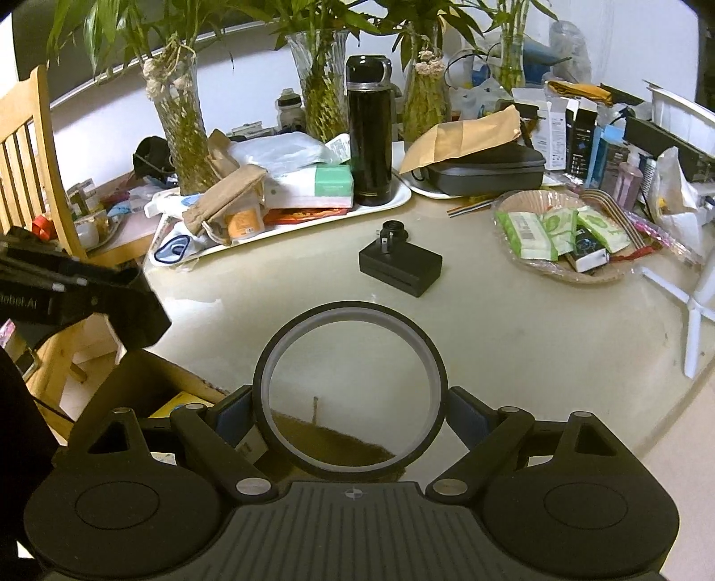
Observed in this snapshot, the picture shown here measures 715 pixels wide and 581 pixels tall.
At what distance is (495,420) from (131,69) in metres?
1.229

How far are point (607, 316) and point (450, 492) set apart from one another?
0.396 metres

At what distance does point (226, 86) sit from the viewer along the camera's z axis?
2.767 feet

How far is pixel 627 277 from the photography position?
36.6 centimetres

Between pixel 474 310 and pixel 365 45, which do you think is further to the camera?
pixel 365 45

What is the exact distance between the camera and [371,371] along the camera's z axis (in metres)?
0.308

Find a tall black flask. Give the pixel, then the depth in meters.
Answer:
(369, 130), 0.437 meters

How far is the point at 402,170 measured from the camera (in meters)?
0.489

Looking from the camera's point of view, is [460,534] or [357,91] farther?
[357,91]

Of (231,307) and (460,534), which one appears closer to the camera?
(460,534)

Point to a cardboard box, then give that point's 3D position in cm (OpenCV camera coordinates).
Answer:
[148, 385], at (-18.4, 6.6, 25.2)

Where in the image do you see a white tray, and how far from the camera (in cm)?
(398, 198), 52.2 cm

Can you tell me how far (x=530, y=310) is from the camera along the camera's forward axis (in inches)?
13.51

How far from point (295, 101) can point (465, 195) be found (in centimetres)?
60.2

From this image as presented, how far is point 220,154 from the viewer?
1.719ft

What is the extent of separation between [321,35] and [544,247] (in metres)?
0.475

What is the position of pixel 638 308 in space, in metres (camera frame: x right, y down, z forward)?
(0.377, -0.003, 0.325)

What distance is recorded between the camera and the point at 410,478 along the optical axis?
228 millimetres

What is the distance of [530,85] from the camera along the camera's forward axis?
635 millimetres

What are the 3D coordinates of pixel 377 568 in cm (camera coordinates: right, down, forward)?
(0.3, 3.7, 3.7)
